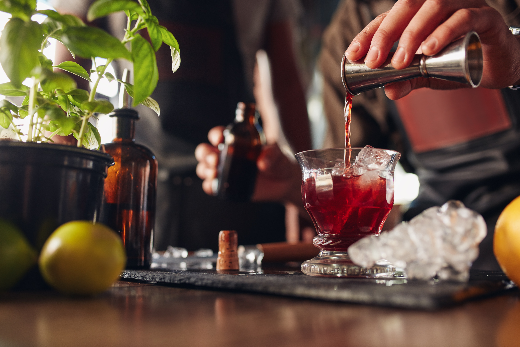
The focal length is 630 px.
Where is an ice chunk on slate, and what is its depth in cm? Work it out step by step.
Pixel: (428, 244)
Edge pixels: (350, 256), (485, 233)
Size in pixels = sqrt((485 - 350)^2 + (256 - 233)^2) = 137 px
Actual size ≈ 8.9 cm
Depth = focal length * actual size / size in pixels = 630 * 8.9 / 137 = 40.9 cm
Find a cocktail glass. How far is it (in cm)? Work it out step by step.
Pixel: (346, 206)
Edge pixels: (341, 276), (352, 148)
Size in pixels = sqrt((352 - 341)^2 + (276 - 148)^2) = 128 px
Actual size ≈ 10.6 cm
Depth = focal length * actual size / size in pixels = 630 * 10.6 / 128 = 52.2 cm
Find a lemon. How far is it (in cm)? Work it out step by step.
Pixel: (82, 258)
Edge pixels: (39, 264), (124, 250)
Size in pixels = sqrt((124 - 39)^2 + (264 - 250)^2) = 86 px
Actual size ≈ 5.5 cm
Depth = focal length * actual size / size in pixels = 630 * 5.5 / 86 = 40.3 cm
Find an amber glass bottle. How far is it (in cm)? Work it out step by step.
Pixel: (131, 190)
Edge pixels: (124, 109), (138, 266)
Size in pixels = sqrt((138 - 124)^2 + (266 - 109)^2) = 158 px
Actual size ≈ 14.1 cm
Depth = focal length * actual size / size in pixels = 630 * 14.1 / 158 = 56.2 cm
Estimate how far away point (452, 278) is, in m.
0.425
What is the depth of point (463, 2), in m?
0.534
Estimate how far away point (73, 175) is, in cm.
45.3
